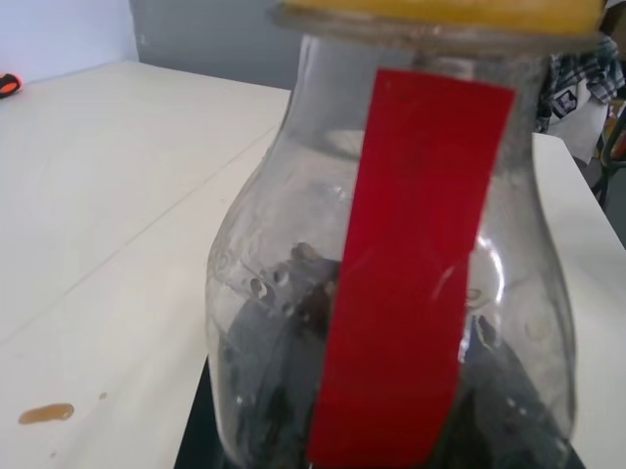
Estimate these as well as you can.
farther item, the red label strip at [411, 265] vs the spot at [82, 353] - The spot at [82, 353]
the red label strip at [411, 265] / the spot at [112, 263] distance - 22.5 centimeters
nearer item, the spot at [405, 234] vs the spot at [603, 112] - The spot at [405, 234]
